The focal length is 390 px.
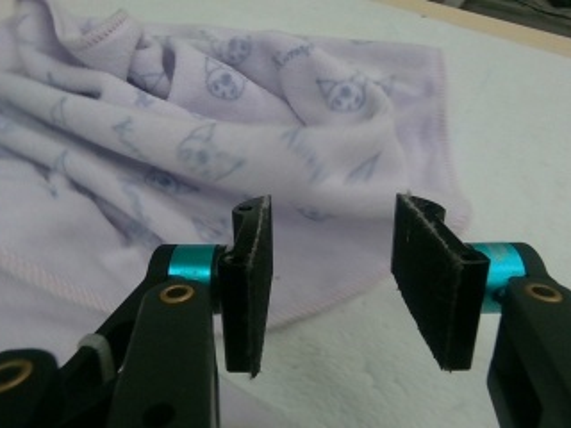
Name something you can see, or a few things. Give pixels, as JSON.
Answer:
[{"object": "cloth", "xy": [186, 134]}]

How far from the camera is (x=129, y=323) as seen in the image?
0.07 meters

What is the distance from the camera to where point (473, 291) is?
0.07m

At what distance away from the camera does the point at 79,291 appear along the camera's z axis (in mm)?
164

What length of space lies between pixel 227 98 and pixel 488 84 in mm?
177

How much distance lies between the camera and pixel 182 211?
187 millimetres

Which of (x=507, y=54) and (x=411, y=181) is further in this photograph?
(x=507, y=54)

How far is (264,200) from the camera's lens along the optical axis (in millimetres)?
103

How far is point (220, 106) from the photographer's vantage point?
0.751 feet

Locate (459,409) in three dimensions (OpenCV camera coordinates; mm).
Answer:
(64, 72, 141)

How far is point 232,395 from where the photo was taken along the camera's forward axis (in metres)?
0.15

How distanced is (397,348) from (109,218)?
14.3cm

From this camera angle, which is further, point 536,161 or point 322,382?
point 536,161

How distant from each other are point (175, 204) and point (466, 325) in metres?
0.15

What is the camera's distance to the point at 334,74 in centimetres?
21.9

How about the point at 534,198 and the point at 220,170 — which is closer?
the point at 220,170

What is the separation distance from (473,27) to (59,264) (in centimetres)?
33.6

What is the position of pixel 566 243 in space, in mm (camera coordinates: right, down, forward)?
(136, 14, 184)
